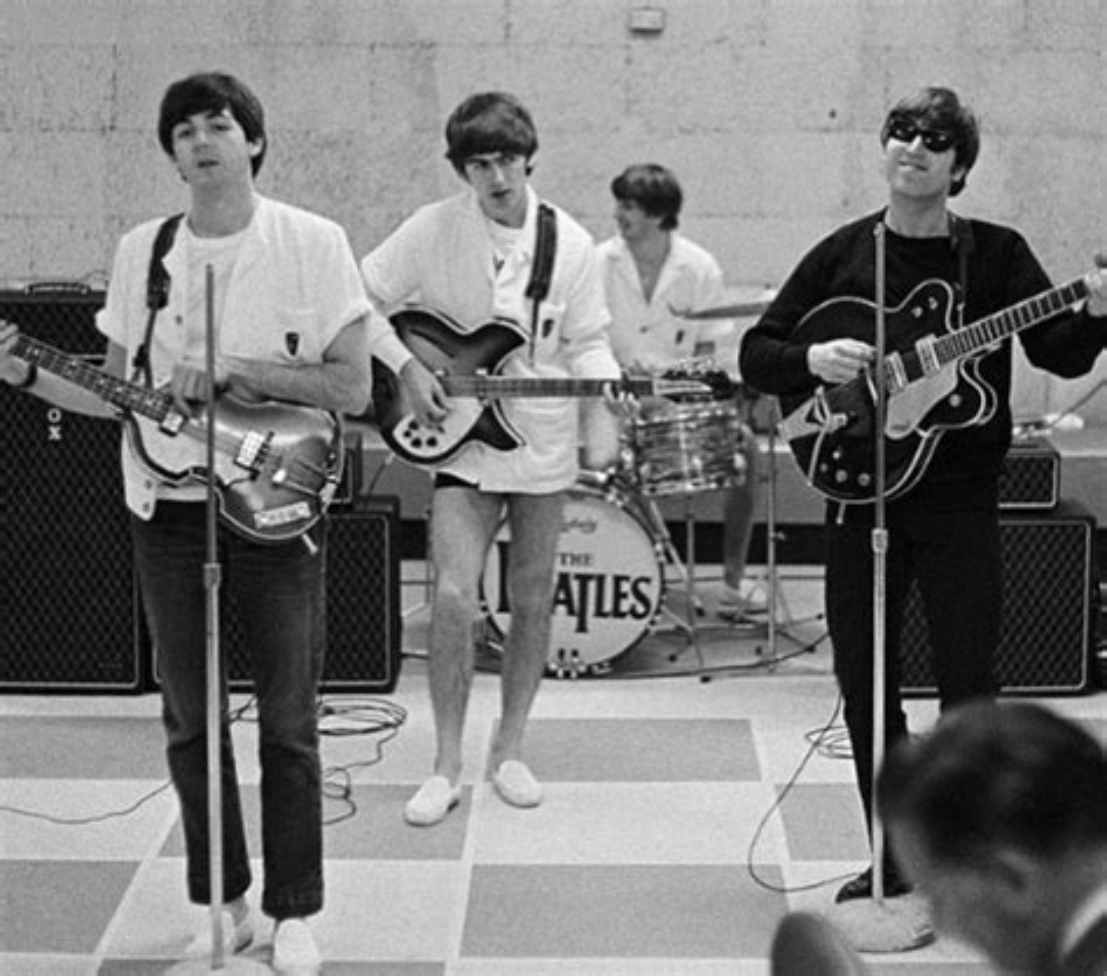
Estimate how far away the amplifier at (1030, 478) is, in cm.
638.7
